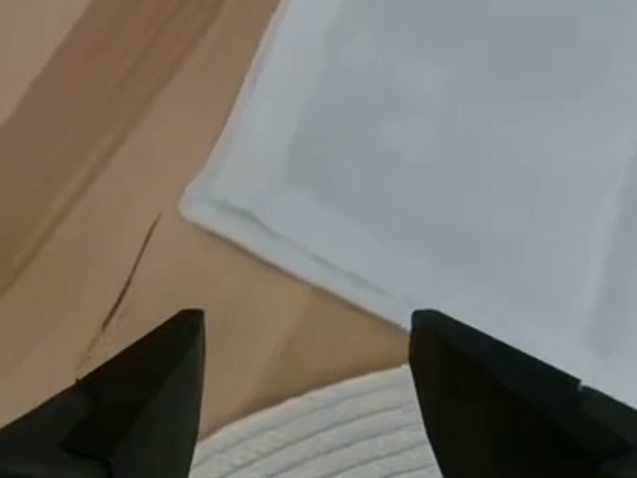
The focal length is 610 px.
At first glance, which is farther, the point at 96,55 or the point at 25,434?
the point at 96,55

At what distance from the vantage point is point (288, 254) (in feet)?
0.526

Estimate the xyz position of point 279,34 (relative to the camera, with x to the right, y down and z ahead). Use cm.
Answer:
(-1.1, -5.6, 16.3)

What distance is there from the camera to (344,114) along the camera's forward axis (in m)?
0.168

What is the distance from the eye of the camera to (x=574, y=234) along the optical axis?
0.611 feet

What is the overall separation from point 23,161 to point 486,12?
0.137 m

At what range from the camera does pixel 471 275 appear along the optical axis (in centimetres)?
17.5

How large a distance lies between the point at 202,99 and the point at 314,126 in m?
0.031

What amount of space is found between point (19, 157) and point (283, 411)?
9.2 cm

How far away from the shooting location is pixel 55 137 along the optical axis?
144 mm

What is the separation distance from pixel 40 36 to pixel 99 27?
0.049ft

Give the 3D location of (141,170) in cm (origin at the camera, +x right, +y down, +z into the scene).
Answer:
(-4.5, -1.7, 15.0)

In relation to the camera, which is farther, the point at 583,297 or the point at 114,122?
the point at 583,297

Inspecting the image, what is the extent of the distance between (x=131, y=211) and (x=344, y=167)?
0.058m

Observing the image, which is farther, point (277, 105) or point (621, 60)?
point (621, 60)

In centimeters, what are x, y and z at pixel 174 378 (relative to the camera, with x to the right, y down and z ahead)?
(-1.9, 1.8, 7.9)

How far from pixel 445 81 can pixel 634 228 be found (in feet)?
0.244

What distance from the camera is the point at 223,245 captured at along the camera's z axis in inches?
6.14

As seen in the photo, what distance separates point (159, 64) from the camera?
0.153 meters

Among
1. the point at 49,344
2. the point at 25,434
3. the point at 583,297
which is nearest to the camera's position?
the point at 25,434

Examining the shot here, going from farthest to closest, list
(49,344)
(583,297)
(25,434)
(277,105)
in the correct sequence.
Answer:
(583,297), (277,105), (49,344), (25,434)

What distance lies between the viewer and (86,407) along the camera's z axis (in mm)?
67

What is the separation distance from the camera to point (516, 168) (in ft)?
0.598
